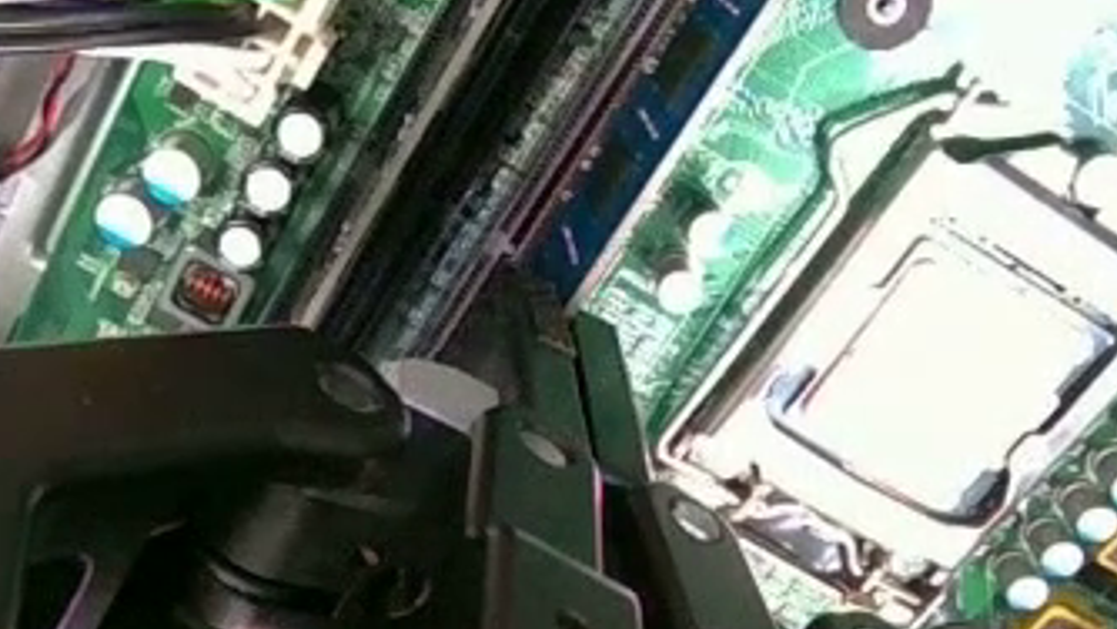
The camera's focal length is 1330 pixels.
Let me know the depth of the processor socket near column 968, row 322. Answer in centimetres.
Approximately 18.5 centimetres.
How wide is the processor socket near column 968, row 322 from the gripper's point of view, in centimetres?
I'd put it at 6.0 centimetres.
